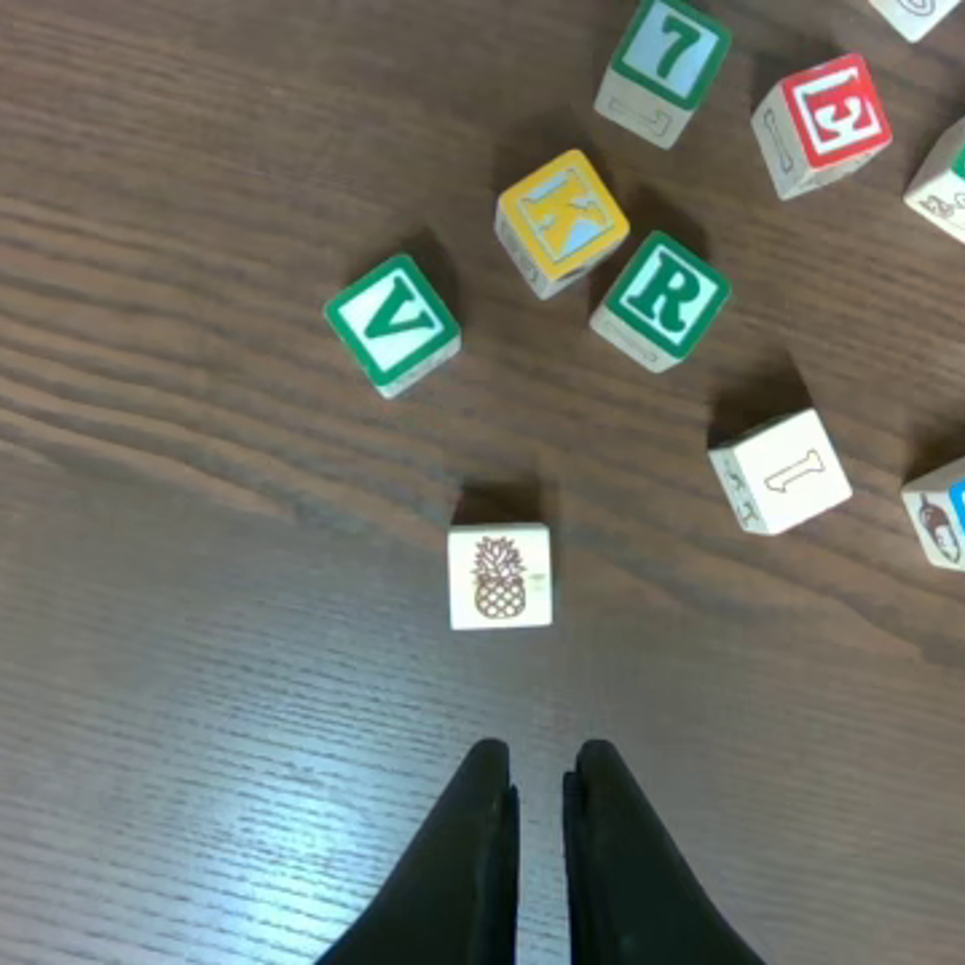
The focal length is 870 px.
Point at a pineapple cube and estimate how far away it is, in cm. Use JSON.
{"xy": [502, 553], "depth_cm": 25.9}
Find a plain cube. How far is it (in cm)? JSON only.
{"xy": [781, 473], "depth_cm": 26.7}
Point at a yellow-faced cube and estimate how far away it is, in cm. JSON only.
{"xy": [561, 223], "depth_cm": 26.0}
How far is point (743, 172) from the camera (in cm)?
29.7
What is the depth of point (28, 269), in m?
0.276
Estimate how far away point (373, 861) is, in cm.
28.5
